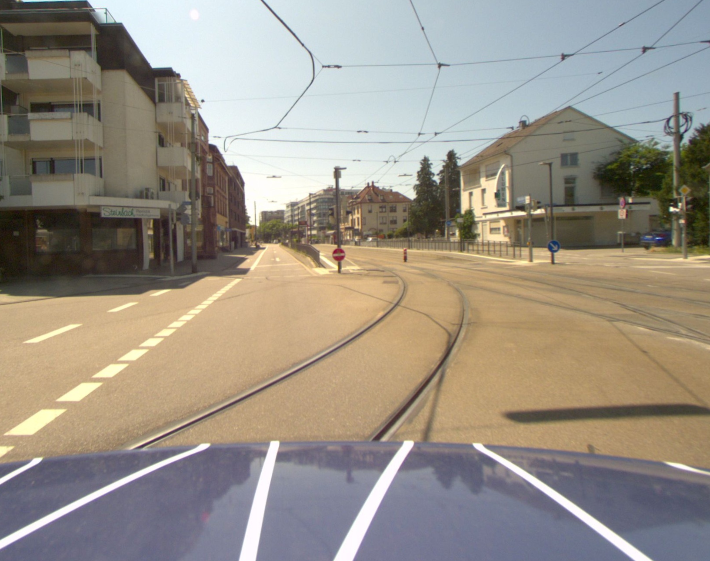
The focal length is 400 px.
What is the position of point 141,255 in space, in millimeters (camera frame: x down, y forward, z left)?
(-1241, 19342, 11564)

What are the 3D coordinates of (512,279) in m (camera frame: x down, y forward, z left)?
(-0.11, 14.16, -4.81)

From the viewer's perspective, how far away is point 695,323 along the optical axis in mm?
7677

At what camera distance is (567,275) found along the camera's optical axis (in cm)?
1530

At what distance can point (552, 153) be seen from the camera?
43958 millimetres

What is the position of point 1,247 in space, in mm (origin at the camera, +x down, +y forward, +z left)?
(-1507, 16181, 17257)

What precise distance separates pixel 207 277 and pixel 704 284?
17.4 meters

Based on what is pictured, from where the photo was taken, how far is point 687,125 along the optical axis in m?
25.6

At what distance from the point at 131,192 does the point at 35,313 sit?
10518 millimetres

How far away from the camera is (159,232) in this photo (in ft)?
73.6

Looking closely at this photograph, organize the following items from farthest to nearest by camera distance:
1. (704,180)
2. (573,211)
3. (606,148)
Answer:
(606,148), (573,211), (704,180)

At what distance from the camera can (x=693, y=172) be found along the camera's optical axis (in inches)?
992

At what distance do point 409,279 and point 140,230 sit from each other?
562 inches

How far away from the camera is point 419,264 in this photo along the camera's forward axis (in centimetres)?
2179

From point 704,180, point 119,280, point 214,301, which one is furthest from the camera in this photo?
point 704,180

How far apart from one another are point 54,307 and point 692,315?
14295 mm

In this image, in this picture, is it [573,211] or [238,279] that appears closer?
[238,279]

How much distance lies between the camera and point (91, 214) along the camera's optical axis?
56.2 ft

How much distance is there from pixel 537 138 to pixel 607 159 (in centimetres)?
660

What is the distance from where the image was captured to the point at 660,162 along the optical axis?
41.2m

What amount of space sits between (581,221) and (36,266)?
41536mm

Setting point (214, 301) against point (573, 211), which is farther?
point (573, 211)

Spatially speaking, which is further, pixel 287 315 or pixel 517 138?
pixel 517 138
